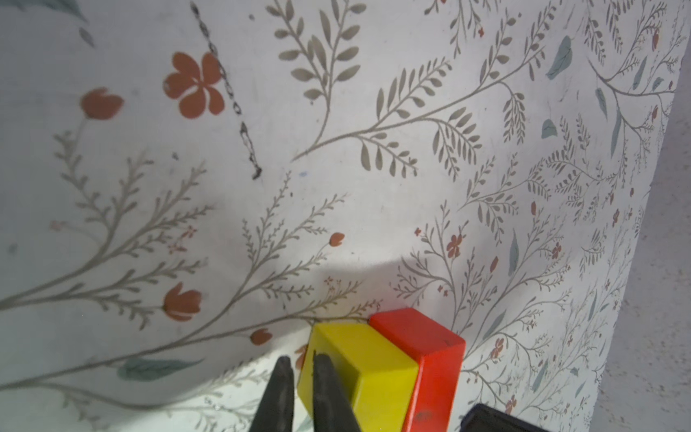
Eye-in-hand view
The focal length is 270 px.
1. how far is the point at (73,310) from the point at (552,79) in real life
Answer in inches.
10.0
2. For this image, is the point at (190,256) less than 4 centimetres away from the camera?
no
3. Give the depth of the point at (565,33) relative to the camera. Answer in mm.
188
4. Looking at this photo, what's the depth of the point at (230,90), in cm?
7.7
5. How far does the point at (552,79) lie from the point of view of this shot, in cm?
18.9
